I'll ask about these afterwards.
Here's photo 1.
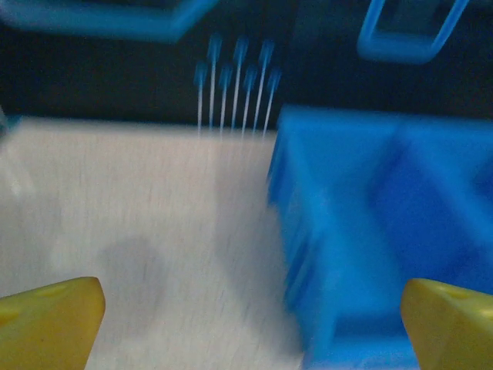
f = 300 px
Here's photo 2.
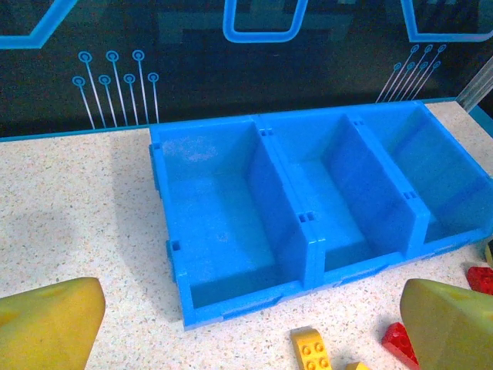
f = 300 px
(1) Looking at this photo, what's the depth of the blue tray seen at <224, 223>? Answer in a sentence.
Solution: The estimated depth of the blue tray seen at <224, 223> from the camera is 17.4 in.
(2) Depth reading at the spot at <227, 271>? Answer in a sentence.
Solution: Measured from the camera, the spot at <227, 271> is 15.9 in away.
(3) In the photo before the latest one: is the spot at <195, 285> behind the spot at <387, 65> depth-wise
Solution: no
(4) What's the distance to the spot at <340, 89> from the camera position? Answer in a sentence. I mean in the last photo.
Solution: The z-distance from the camera to the spot at <340, 89> is 25.3 in.
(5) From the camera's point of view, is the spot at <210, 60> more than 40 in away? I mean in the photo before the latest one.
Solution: no
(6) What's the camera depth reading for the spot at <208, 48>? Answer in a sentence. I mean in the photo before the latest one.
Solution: The distance from the camera to the spot at <208, 48> is 16.5 in.
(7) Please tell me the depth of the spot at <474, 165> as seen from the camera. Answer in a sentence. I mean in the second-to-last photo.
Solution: In camera coordinates, the spot at <474, 165> has a depth of 15.6 in.
